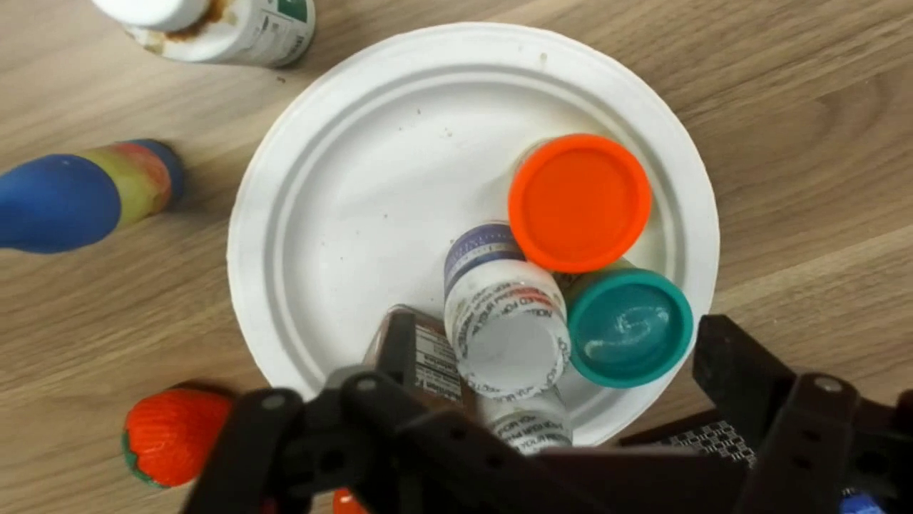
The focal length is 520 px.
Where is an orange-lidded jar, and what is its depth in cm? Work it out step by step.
Location: (579, 203)
Endpoints: (508, 203), (652, 203)
Size in the image = 652 - 508 = 144 px
Real size ≈ 5.2 cm
Depth = focal length · real size / size in the image = 520 · 5.2 / 144 = 18.8 cm
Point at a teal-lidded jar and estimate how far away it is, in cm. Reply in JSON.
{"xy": [630, 328], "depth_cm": 20.8}
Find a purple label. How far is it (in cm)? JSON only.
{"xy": [509, 328], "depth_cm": 17.2}
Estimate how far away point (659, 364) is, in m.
0.21
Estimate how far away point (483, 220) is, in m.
0.25
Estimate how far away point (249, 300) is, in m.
0.23
